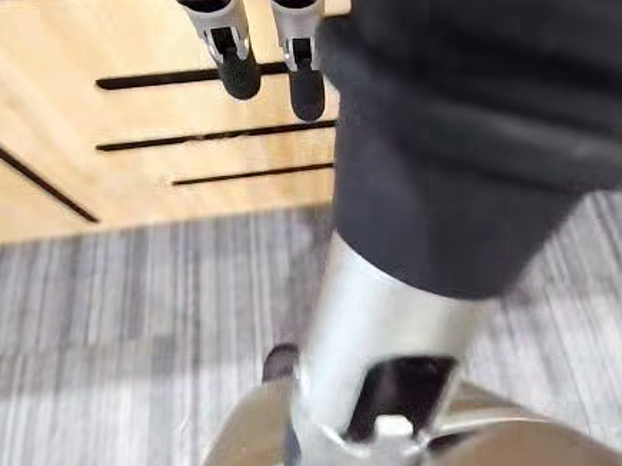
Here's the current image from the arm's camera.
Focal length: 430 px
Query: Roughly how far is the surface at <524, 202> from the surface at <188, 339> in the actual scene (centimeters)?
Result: 76.5 centimeters
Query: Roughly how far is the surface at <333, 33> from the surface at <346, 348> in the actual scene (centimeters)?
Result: 7.4 centimeters
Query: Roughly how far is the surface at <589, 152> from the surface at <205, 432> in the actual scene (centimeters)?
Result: 77.2 centimeters
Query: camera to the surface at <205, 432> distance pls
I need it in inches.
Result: 28.9 inches
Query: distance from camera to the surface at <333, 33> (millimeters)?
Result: 82 millimeters
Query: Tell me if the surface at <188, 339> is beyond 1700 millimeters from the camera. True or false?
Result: False
